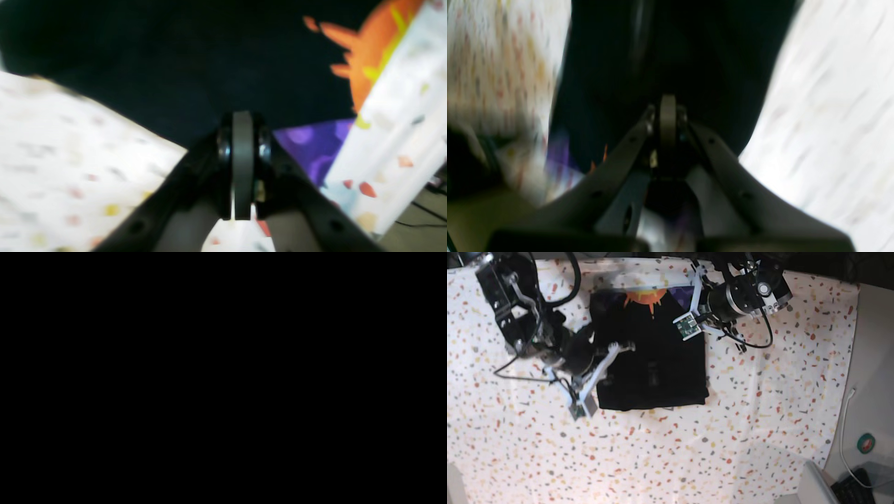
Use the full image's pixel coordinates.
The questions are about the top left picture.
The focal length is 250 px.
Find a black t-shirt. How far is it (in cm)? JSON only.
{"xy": [179, 63], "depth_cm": 17.7}
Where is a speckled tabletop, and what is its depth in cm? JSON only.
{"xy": [424, 109], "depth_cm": 15.1}
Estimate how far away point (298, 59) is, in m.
0.17
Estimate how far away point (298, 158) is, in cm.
17.1
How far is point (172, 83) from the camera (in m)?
0.18
